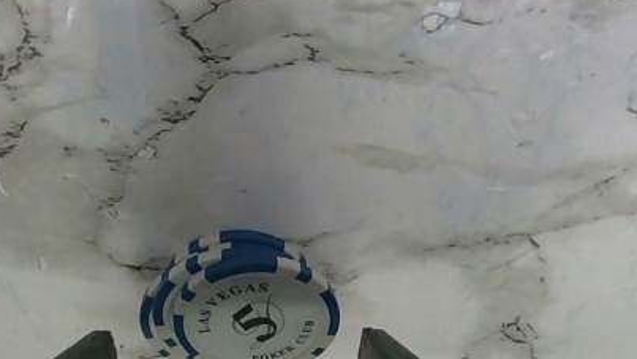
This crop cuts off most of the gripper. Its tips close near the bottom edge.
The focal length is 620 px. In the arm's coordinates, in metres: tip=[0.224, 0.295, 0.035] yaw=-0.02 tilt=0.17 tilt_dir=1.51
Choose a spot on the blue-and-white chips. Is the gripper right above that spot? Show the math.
Blue-and-white chips: at (241, 304)
Spot straight below the gripper: (238, 335)
Gap right in the image ≈ 0.001 m
Gap up in the image ≈ 0.010 m
Image right, in the arm's axes = (cos(yaw), sin(yaw)) = (cos(-0.02), sin(-0.02)) = (1.000, -0.020)
Image up, in the arm's axes = (-sin(yaw), cos(yaw)) = (0.020, 1.000)
Move = gap right * image right + gap up * image up = 0.001 * (1.000, -0.020) + 0.010 * (0.020, 1.000) = (0.001, 0.010) m
New position = tip + move = (0.224, 0.295) + (0.001, 0.010) = (0.225, 0.305) m
Length of the move = sqrt(0.001^2 + 0.010^2) = 0.010 m
Lined up (within 0.02 m)? 0.010 < 0.02, so yes
